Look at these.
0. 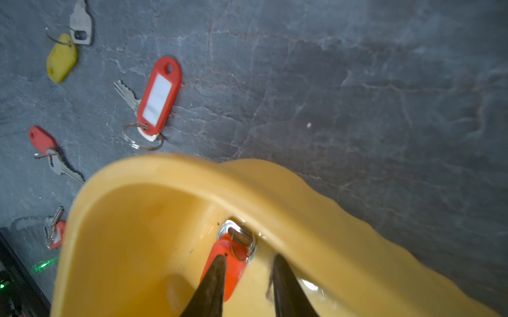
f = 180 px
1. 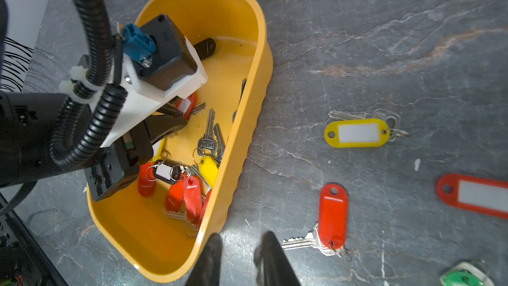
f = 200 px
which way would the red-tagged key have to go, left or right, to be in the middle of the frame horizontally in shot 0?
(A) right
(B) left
A

